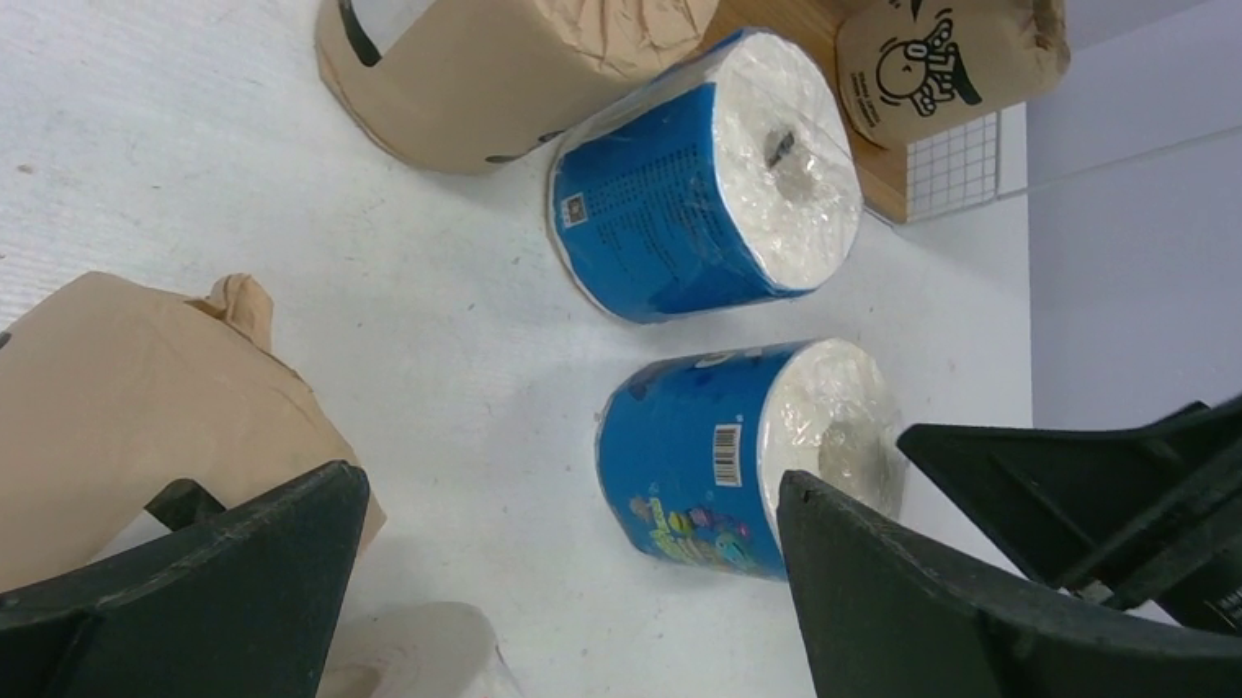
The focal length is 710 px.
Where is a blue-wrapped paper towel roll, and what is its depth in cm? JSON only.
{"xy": [705, 196], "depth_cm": 27.5}
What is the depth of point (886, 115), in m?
0.487
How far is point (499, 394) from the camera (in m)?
0.323
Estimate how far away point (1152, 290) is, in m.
0.688
